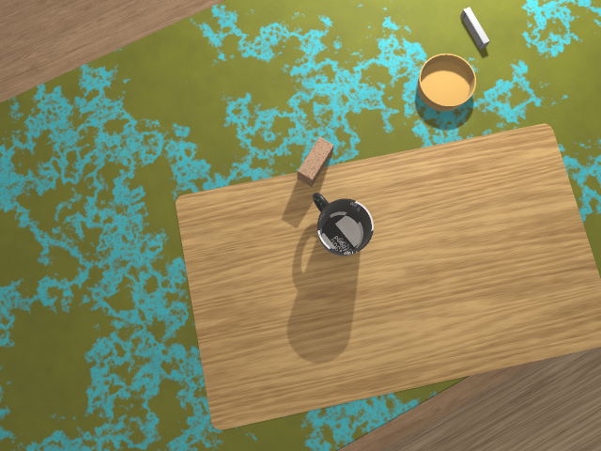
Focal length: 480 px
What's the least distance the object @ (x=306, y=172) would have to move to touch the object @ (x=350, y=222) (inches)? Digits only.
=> 0.8
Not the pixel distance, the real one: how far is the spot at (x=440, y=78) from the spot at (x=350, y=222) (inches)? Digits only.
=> 10.6
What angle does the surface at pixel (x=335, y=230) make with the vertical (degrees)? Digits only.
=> 90
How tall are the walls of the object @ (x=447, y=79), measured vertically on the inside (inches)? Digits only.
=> 0.7
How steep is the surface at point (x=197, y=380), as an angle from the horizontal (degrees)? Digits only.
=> 0
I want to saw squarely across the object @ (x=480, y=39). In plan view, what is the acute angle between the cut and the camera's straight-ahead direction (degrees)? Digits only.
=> 65
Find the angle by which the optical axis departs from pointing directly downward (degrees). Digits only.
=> 10
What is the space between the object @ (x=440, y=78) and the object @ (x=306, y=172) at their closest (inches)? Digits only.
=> 6.4
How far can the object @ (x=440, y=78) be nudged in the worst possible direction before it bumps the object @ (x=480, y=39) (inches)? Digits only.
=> 1.8
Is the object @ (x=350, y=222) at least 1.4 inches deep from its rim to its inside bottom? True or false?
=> true
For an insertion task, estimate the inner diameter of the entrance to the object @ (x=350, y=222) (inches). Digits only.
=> 2.8
